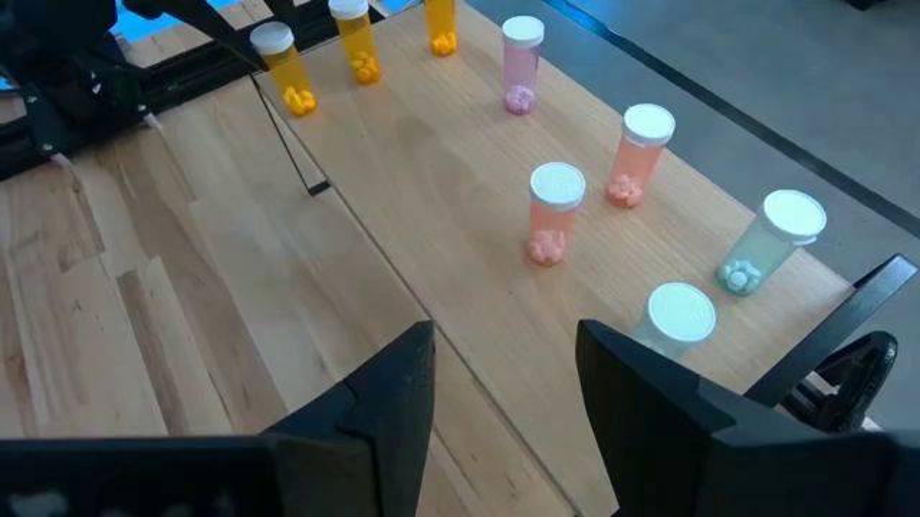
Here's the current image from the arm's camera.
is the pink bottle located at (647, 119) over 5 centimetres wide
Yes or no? no
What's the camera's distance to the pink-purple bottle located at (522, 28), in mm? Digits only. 291
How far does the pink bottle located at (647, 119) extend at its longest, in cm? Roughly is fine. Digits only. 6
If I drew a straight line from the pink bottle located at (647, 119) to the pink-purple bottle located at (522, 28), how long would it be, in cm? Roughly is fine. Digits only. 11
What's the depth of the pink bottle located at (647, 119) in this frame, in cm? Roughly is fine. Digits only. 24
